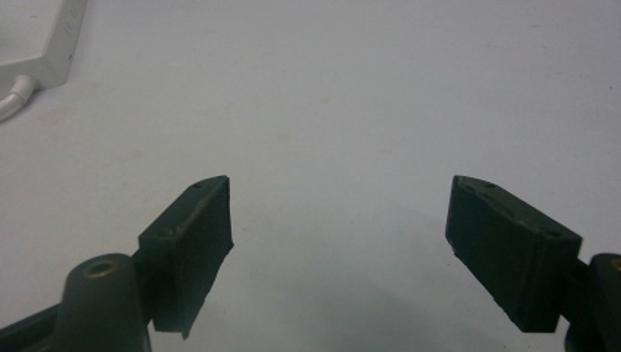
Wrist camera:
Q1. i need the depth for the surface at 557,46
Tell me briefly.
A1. Maybe 230 millimeters.

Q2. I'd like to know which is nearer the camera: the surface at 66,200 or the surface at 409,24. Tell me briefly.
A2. The surface at 66,200, I think.

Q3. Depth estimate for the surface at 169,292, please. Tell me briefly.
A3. 65 millimeters from the camera.

